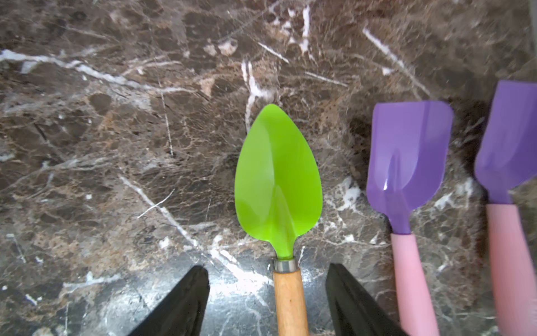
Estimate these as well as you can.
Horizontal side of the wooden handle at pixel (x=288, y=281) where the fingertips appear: left
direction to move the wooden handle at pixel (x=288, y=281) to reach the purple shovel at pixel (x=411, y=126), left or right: right
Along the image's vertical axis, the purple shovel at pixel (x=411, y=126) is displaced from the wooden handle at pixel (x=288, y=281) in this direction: up.
